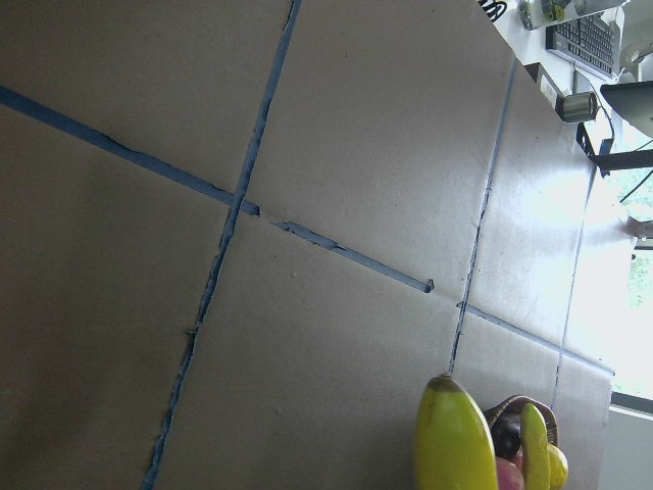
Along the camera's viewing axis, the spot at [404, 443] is 57.6 centimeters out.
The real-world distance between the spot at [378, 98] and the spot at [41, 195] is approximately 34.4 centimeters.
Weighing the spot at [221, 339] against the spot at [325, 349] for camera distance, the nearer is the spot at [221, 339].
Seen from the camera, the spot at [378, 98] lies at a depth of 51.3 centimeters.
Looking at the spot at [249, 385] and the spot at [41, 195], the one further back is the spot at [249, 385].
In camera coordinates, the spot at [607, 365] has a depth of 115.0 centimeters.
